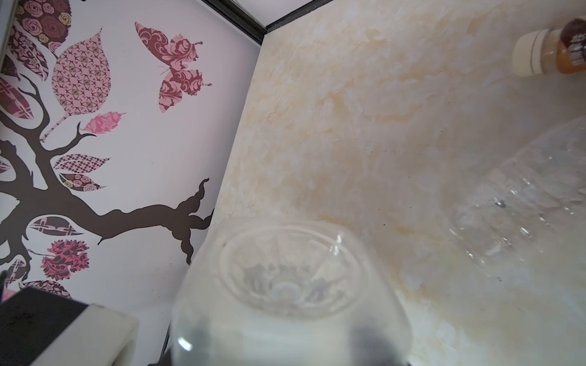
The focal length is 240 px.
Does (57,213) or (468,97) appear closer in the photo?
(468,97)

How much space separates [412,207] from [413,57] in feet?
0.586

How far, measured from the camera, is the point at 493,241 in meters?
0.221

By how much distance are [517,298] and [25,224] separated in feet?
2.438

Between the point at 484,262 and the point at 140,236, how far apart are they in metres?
0.657

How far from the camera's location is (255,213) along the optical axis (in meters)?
0.484

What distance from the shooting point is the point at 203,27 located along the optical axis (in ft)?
1.928

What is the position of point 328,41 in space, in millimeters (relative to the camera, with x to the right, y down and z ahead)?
(63, -235, 437)

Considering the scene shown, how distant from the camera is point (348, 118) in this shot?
0.368 metres

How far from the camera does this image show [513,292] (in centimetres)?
20.5

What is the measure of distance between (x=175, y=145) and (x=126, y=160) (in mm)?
113

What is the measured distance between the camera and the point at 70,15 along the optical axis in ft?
1.421

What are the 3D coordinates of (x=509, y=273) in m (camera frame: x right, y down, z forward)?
(0.177, 0.070, 0.209)

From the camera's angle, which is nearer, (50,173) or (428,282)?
(428,282)

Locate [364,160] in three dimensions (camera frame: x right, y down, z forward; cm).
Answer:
(9.5, -2.9, 33.0)

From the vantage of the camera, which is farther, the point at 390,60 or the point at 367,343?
the point at 390,60

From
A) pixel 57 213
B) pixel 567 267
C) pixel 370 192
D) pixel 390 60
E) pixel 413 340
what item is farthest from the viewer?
pixel 57 213

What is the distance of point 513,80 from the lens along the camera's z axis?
237mm

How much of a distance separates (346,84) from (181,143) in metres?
0.432

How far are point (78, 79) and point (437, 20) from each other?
2.030 feet

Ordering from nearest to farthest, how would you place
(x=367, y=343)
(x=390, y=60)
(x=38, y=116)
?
(x=367, y=343)
(x=390, y=60)
(x=38, y=116)

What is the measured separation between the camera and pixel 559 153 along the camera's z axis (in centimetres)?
20.5

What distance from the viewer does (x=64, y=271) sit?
496mm
